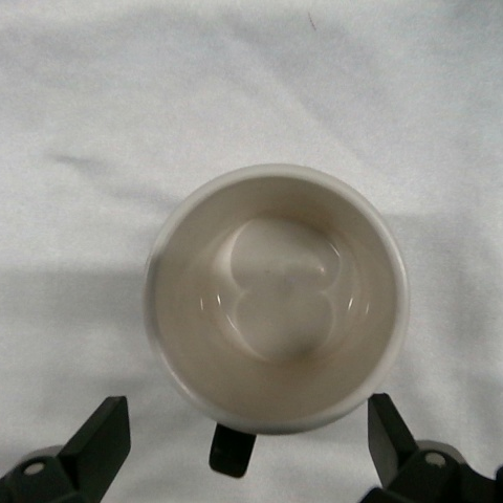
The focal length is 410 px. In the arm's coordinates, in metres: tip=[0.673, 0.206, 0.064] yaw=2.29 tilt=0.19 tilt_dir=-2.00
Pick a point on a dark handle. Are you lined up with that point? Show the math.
Dark handle: pixel (232, 450)
Going straight down, the gripper lands at: (251, 395)
Error right in the image ≈ -0.008 m
Error up in the image ≈ -0.022 m
Image right, in the arm's axes = (cos(yaw), sin(yaw)) = (cos(2.29), sin(2.29)) = (-0.659, 0.752)
Image up, in the arm's axes = (-sin(yaw), cos(yaw)) = (-0.752, -0.659)
Move = error right × image right + error up × image up = -0.008 × (-0.659, 0.752) + (-0.022) × (-0.752, -0.659) = (0.022, 0.008) m
Target = tip + move = (0.673, 0.206) + (0.022, 0.008) = (0.695, 0.214) m
Distance to move = √(0.022² + 0.008²) = 0.023 m
Lined up (within 0.02 m)? 0.023 ≥ 0.02, so no
